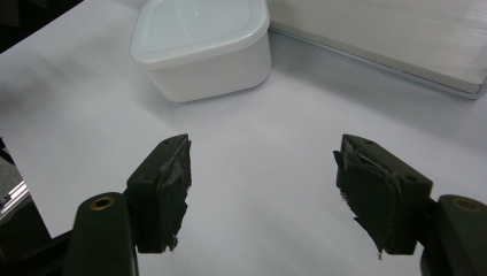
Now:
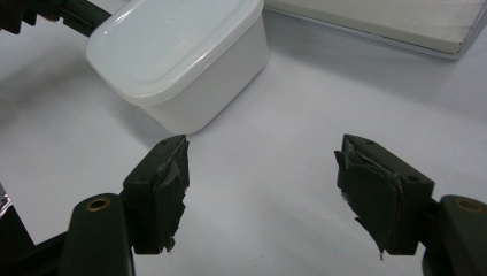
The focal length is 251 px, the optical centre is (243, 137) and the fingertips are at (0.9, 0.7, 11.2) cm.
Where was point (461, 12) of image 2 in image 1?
[480, 54]
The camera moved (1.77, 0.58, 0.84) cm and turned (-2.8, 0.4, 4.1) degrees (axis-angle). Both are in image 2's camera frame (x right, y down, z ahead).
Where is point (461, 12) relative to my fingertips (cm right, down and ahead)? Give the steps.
In image 1: (480, 54)
Lens distortion: small
Corrected for the turn = (480, 54) rotated by (2.8, -0.4, -4.1) degrees = (474, 24)
Disparity in x = 474 − 461 = 13 px
Pixels from centre = 474 − 243 = 231 px
Depth = (focal length × move right − pixels from centre × move ahead) / disparity = (251 × 1.77 − 231 × 0.84) / 13 = (444.27 − 194.04) / 13 = 250.23 / 13 = 19.2 cm
Right of the camera ≈ 16.8 cm
Down from the camera ≈ -9.7 cm
From the fingertips = (right, down, depth) − fingertips = (16.8, -9.7, 19.2) − (0.9, 0.7, 11.2) = (15.9, -10.4, 8.0) cm
Is that point where the fingertips would close? no
